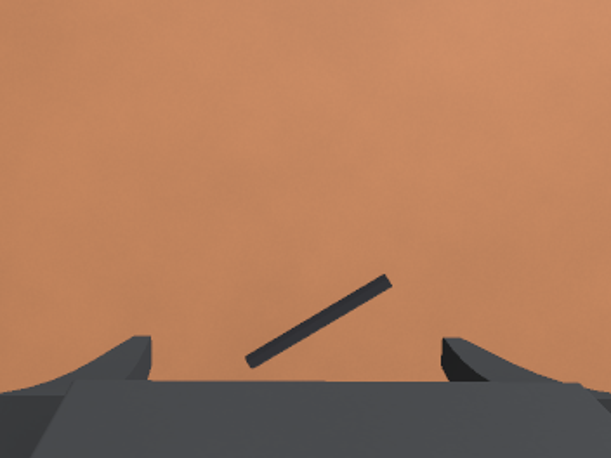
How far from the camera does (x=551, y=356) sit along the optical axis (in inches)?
7.46

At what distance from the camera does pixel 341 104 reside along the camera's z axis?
17.2cm

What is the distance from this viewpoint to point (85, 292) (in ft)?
0.578

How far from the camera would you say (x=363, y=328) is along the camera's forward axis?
184mm

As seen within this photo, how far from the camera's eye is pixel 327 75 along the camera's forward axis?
0.558 feet

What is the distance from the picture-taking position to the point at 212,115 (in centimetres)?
17.0

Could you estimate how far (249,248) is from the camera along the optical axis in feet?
0.582

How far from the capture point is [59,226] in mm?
172

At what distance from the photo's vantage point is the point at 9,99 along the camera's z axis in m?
0.165
